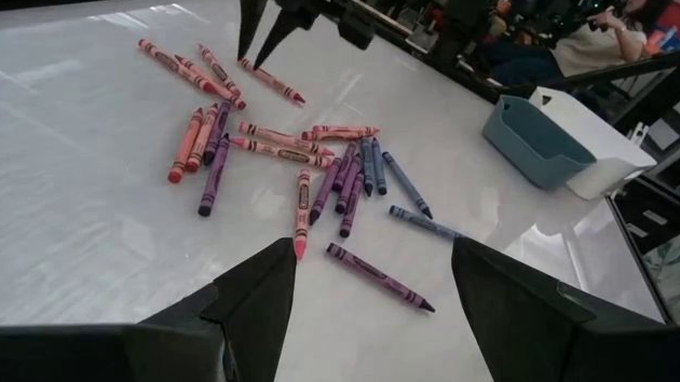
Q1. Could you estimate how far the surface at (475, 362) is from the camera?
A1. 22.9 centimeters

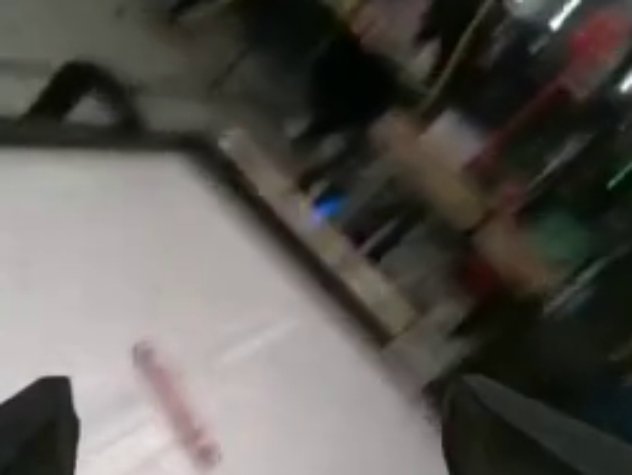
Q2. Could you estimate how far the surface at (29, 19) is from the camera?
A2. 259.4 centimeters

